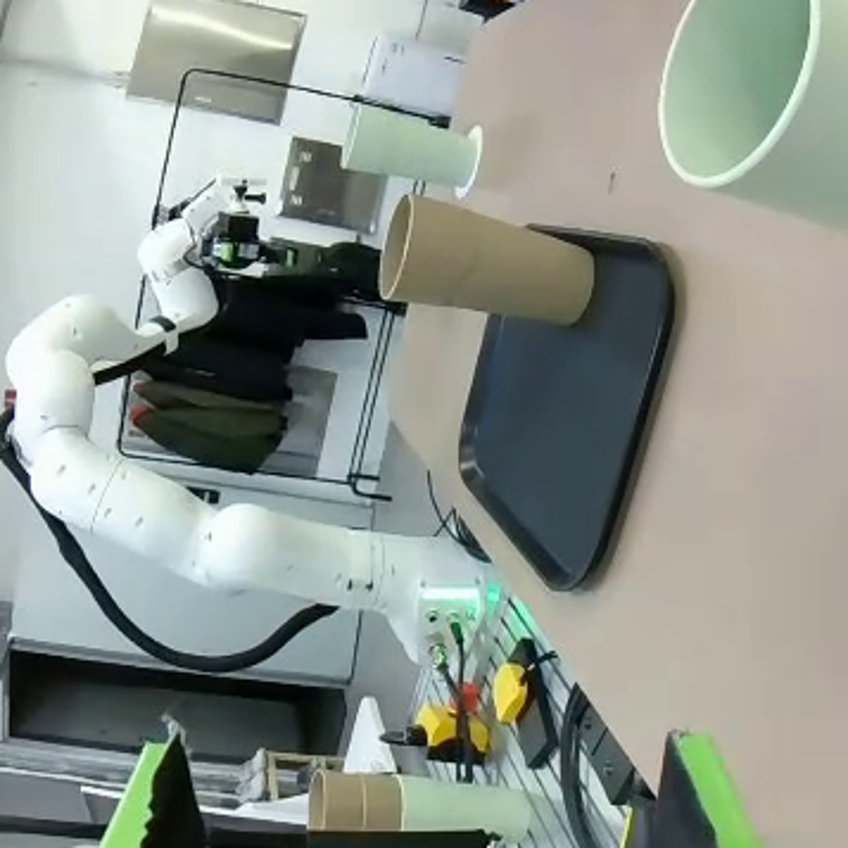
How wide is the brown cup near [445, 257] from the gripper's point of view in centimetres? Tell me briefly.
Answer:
That'd be about 7 centimeters.
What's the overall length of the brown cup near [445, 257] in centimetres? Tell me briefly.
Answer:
It comes to about 17 centimeters.
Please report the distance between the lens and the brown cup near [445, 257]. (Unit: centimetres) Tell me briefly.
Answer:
That's 62 centimeters.
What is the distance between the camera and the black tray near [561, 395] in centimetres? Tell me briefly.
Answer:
70 centimeters.
